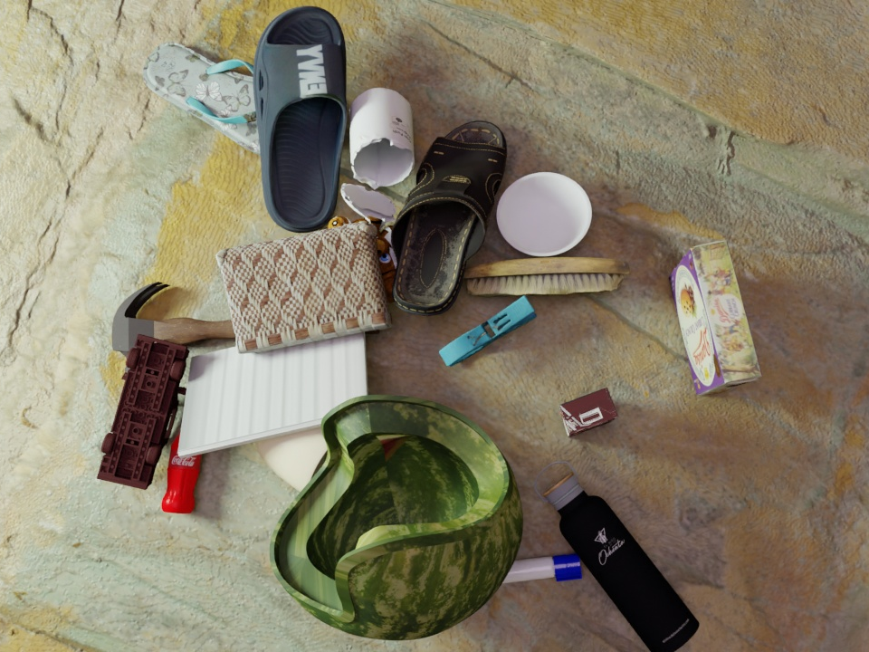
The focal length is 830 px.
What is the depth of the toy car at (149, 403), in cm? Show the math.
Edges: (164, 340), (124, 484)
Physical span ≈ 17.4 cm
Span in the image = √((164 − 124)² + (484 − 340)²) = 149 px
Depth = focal length × physical span ÷ span in the image = 830 × 17.4 ÷ 149 = 96.9 cm
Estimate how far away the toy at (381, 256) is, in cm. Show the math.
Edges: (328, 221), (393, 300)
Physical span ≈ 12.1 cm
Span in the image = √((393 − 328)² + (300 − 221)²) = 102 px
Depth = focal length × physical span ÷ span in the image = 830 × 12.1 ÷ 102 = 98.5 cm
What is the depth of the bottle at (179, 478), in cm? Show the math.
Edges: (178, 433), (165, 512)
Physical span ≈ 9.5 cm
Span in the image = √((178 − 165)² + (512 − 433)²) = 80 px
Depth = focal length × physical span ÷ span in the image = 830 × 9.5 ÷ 80 = 98.6 cm
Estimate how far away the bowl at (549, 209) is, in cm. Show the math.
Edges: (495, 214), (592, 214)
Physical span ≈ 11.4 cm
Span in the image = 592 − 495 = 97 px
Depth = focal length × physical span ÷ span in the image = 830 × 11.4 ÷ 97 = 97.5 cm
